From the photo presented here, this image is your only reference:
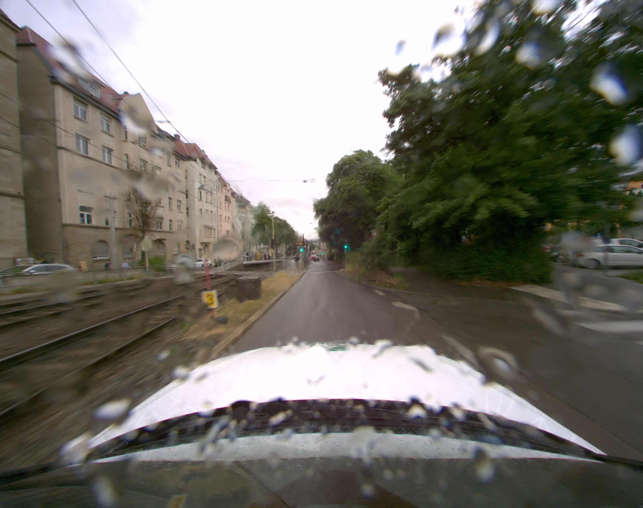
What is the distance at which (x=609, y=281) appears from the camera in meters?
8.63

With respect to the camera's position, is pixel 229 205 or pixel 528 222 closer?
pixel 528 222

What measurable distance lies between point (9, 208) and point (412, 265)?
29.6 metres

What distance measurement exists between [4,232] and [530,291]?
30.8 metres

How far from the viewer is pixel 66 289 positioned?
40.7ft

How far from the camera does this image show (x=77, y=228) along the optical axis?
72.7 ft

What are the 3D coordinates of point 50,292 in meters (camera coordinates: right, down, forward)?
(-13.35, 1.89, 11.68)

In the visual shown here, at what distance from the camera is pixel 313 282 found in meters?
14.6

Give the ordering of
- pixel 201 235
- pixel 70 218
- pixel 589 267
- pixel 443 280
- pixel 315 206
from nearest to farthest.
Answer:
pixel 443 280
pixel 589 267
pixel 70 218
pixel 315 206
pixel 201 235

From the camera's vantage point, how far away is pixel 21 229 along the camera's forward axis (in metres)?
18.1

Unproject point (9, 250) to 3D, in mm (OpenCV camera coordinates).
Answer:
(-22830, -159, 17330)

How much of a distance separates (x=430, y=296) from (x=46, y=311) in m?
13.0

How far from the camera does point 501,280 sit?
329 inches

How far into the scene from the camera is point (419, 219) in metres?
8.63

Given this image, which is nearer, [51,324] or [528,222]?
[51,324]

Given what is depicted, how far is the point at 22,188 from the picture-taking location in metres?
18.2

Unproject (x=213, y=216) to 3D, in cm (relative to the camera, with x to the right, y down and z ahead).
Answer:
(-2260, -703, 4820)

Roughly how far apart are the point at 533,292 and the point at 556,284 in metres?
1.50

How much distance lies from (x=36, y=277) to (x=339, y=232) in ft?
83.5

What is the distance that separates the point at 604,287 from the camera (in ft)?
24.4

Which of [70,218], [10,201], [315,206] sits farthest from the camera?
[315,206]

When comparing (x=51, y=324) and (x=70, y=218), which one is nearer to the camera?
(x=51, y=324)

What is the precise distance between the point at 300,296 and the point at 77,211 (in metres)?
26.1
